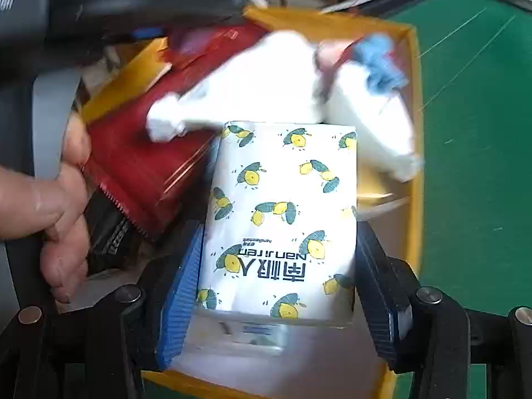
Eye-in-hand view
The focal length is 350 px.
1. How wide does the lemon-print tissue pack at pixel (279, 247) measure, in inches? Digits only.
1.9
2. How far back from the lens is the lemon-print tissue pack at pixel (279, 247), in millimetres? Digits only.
101
